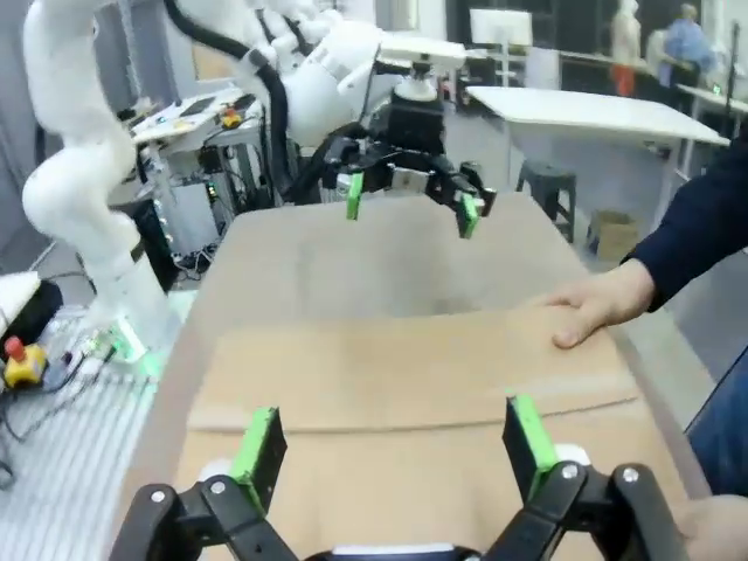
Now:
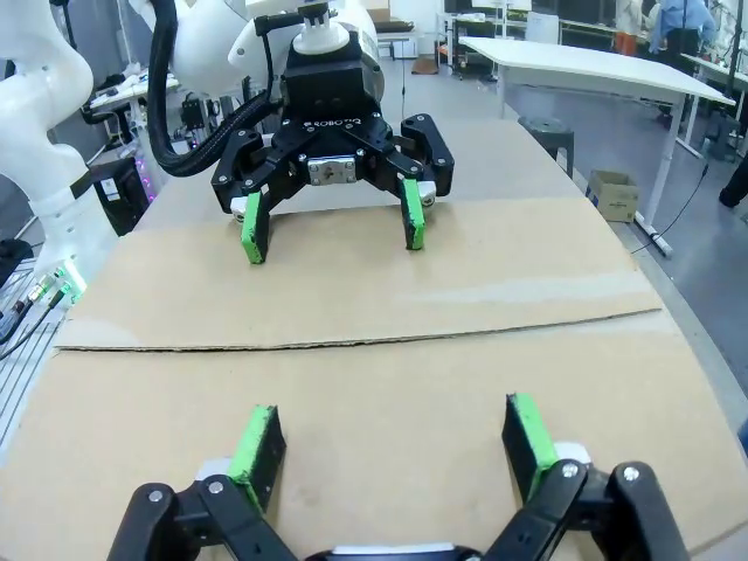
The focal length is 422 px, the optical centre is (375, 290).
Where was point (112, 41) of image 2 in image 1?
[122, 75]
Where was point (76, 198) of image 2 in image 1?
[135, 262]
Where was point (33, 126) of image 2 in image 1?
[91, 197]
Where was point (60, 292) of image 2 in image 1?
[112, 348]
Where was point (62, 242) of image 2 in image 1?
[117, 302]
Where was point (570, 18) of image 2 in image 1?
[568, 49]
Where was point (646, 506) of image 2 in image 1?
on the gripper
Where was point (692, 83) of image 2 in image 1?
[688, 125]
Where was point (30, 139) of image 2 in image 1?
[89, 208]
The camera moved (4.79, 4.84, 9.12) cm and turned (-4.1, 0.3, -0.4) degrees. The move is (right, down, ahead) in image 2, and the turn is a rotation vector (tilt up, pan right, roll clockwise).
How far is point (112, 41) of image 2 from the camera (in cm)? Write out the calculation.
Same point in image 1: (122, 75)
Lens distortion: too large to triangulate
Depth by eye ≈ 334.8 cm
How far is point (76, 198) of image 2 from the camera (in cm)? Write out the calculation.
Same point in image 1: (135, 262)
Lens distortion: too large to triangulate
Depth by eye ≈ 51.1 cm
